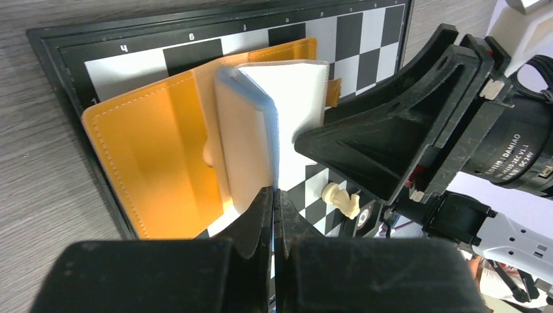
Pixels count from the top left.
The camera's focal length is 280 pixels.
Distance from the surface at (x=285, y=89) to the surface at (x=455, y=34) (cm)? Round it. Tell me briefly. The distance is about 11 centimetres.
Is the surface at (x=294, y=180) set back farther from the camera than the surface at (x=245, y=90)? yes
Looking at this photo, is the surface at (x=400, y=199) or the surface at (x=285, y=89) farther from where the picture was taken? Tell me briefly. The surface at (x=400, y=199) is the farther one.
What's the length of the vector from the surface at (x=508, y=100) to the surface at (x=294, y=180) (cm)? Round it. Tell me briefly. Somewhere around 17 centimetres.
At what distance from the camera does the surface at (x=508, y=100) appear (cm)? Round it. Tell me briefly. Close to 13 centimetres.
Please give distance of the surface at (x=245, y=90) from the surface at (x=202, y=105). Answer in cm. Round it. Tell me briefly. Roughly 3 centimetres.
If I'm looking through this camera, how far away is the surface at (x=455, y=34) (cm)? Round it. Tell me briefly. Approximately 17 centimetres.
